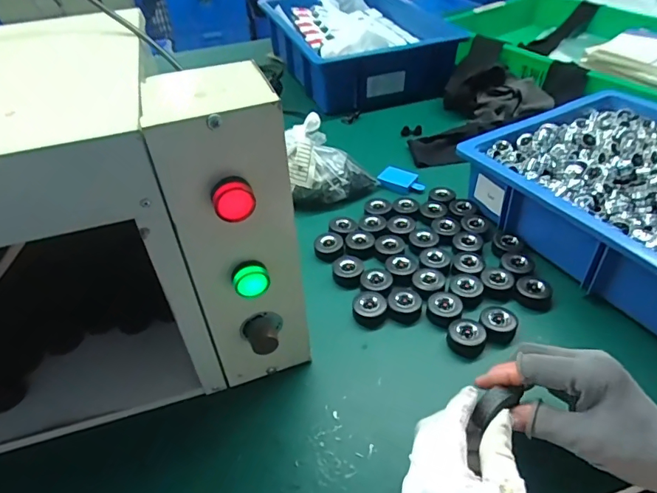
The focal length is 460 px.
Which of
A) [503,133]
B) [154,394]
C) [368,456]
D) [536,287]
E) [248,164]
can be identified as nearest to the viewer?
[248,164]

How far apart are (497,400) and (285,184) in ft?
0.75

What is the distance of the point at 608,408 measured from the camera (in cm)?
32.7

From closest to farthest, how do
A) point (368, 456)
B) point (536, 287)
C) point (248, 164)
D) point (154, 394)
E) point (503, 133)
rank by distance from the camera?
1. point (248, 164)
2. point (368, 456)
3. point (154, 394)
4. point (536, 287)
5. point (503, 133)

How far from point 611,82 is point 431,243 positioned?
444 millimetres

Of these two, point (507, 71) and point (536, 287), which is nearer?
point (536, 287)

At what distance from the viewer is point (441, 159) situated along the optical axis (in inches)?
29.89

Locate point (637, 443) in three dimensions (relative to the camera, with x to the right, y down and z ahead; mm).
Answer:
(214, 136, 319)

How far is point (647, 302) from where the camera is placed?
1.508 ft

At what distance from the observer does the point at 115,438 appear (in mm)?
422

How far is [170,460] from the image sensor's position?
0.40m

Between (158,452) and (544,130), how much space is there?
0.59 m

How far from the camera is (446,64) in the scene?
847mm

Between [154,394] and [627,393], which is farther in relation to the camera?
[154,394]

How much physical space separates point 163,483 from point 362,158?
633 millimetres

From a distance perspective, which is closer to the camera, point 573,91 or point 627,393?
point 627,393

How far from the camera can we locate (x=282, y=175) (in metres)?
0.32

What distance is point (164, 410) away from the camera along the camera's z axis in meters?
0.43

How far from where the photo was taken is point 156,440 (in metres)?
0.41

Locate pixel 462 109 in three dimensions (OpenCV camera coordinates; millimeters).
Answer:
(248, -253, 854)

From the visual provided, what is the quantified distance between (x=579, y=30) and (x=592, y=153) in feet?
2.10

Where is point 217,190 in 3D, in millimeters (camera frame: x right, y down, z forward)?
(-74, -37, 309)

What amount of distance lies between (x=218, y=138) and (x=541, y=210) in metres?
0.45
